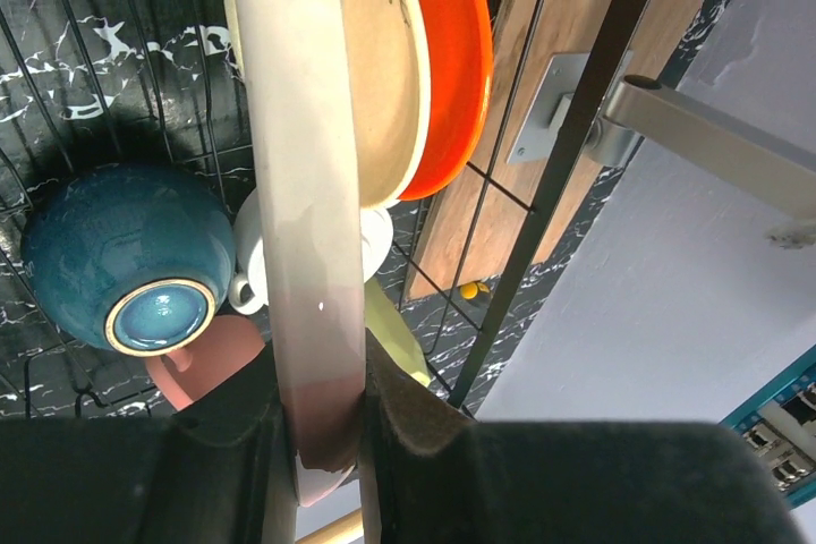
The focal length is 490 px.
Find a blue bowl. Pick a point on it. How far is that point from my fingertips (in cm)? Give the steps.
Where the fingertips would meet: pixel (327, 335), depth: about 14.9 cm
Blue bowl: pixel (129, 240), depth: about 24.8 cm
Forward = object depth - fingertip depth = 24.8 - 14.9 = 9.9 cm
Right of the fingertips: about -10.2 cm
Down from the fingertips: about -3.6 cm
Total distance = sqrt(forward^2 + right^2 + down^2) = sqrt(9.9^2 + (-10.2)^2 + (-3.6)^2) = 14.7 cm
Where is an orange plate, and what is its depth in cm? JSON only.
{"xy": [469, 36], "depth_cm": 18.5}
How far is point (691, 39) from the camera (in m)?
0.47
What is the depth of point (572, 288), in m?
0.72
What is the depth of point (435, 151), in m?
0.23
